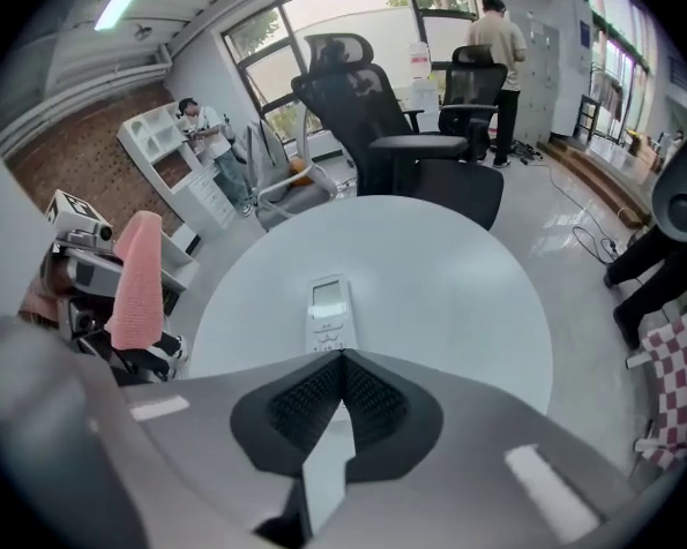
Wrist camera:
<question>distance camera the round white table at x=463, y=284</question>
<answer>about 18.9cm</answer>
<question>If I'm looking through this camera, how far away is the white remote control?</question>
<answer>about 20.1cm</answer>
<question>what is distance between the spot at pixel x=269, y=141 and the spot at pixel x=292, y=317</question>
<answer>about 91.5cm</answer>
